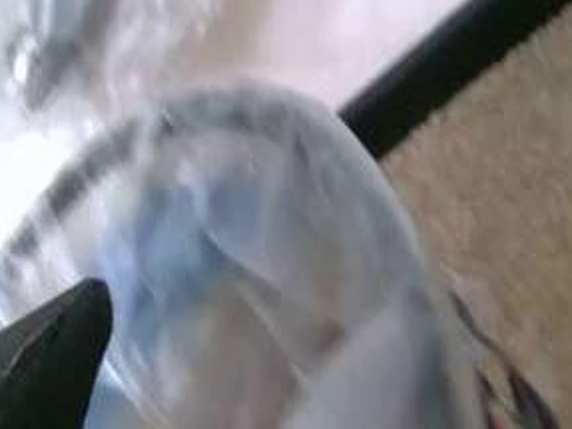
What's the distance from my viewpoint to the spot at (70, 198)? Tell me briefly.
9.2 inches from the camera.
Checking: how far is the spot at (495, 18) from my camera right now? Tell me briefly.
17.7 inches.
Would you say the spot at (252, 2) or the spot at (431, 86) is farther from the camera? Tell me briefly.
Looks like the spot at (431, 86).
